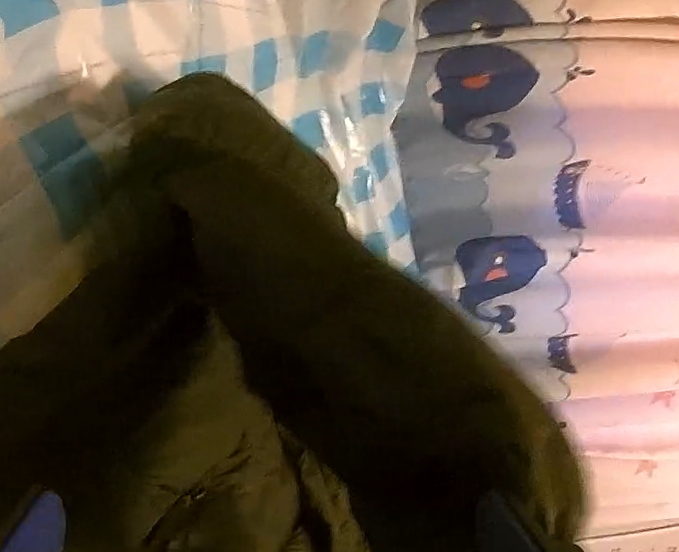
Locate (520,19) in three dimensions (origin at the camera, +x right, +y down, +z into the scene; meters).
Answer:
(0.356, -0.495, 0.850)

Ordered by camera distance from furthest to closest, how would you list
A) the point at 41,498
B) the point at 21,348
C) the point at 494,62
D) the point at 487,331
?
the point at 487,331 > the point at 494,62 > the point at 21,348 > the point at 41,498

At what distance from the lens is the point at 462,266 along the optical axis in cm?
109.7

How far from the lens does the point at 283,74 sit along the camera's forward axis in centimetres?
54.3

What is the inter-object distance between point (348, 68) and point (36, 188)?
1.838 feet

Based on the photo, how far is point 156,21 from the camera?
0.300 meters

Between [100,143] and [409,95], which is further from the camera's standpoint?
[409,95]

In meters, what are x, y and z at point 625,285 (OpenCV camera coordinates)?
(0.711, -0.002, 1.126)

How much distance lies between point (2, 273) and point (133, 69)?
160 millimetres

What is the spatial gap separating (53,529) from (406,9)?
2.506 feet

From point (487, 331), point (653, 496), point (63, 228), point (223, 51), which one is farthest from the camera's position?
point (653, 496)

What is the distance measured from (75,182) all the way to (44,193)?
25mm

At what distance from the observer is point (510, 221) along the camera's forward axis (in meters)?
1.111

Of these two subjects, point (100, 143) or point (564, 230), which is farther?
point (564, 230)

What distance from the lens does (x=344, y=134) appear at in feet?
2.337

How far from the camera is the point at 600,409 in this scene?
1.307 meters

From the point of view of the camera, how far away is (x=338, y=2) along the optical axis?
54.1 centimetres

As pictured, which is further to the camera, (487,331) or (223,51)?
(487,331)

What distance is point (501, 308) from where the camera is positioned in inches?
46.75

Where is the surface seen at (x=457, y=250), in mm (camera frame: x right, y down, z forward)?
(257, -59, 1095)

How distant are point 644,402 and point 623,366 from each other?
17.2 cm

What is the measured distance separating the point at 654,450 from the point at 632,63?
115.5 cm

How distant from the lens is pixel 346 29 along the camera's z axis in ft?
1.907
